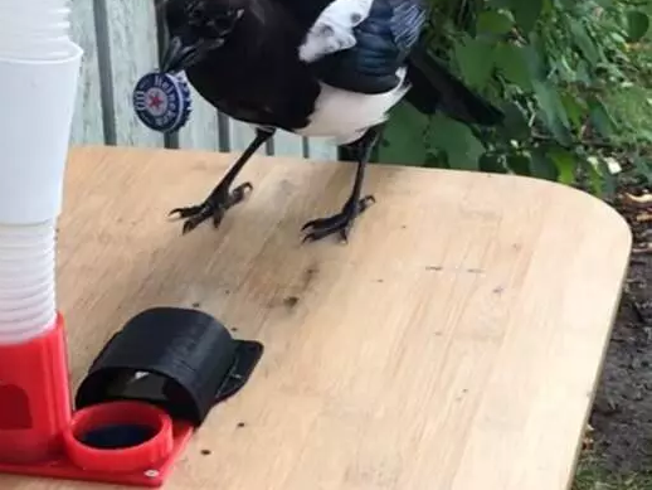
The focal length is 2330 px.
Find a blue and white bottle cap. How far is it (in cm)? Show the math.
Pixel: (163, 101)
Endpoints: (145, 74), (179, 129)
Span in pixels = √((179 − 145)² + (129 − 74)²) = 65 px
Physical span ≈ 3.3 cm
Distance from the camera = focal length × physical span ÷ span in pixels = 2330 × 3.3 ÷ 65 = 118.3 cm
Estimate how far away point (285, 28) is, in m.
1.225
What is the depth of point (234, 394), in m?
1.041
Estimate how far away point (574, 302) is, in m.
1.112
